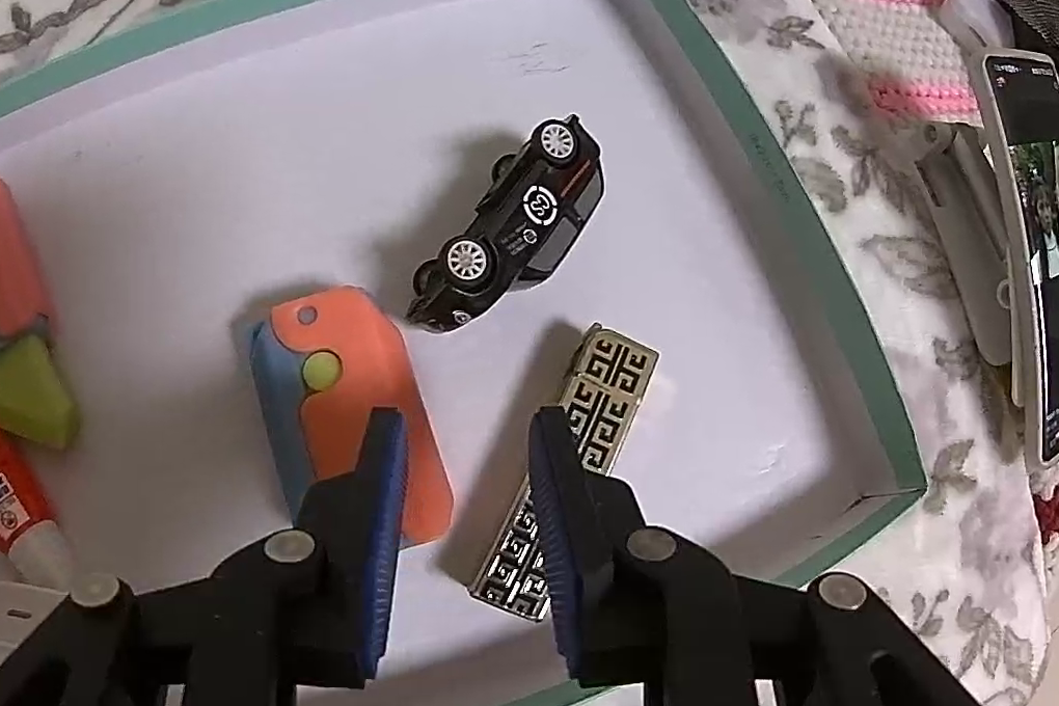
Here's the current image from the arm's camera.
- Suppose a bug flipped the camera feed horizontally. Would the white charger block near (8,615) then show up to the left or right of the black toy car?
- Right
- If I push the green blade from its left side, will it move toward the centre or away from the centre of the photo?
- Toward the centre
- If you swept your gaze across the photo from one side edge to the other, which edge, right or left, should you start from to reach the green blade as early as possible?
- Left
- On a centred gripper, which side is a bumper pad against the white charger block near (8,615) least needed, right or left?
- Right
